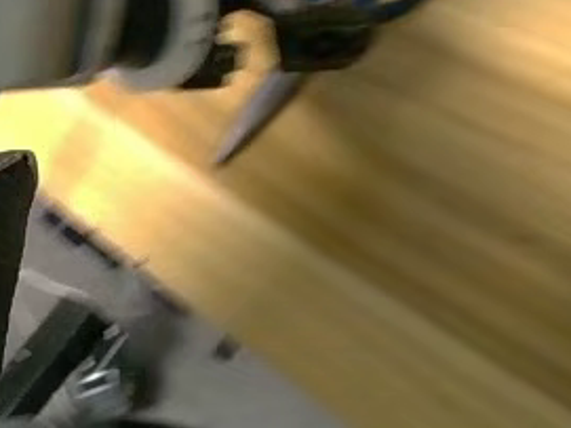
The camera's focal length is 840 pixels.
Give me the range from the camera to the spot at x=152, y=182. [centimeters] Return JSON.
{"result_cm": 43.2}
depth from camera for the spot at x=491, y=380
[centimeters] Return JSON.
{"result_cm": 34.3}
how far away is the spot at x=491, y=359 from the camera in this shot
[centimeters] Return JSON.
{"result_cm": 34.7}
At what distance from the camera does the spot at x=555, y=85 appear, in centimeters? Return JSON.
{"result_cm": 38.8}
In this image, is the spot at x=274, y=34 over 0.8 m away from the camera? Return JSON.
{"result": false}
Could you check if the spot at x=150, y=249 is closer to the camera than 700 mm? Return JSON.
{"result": true}
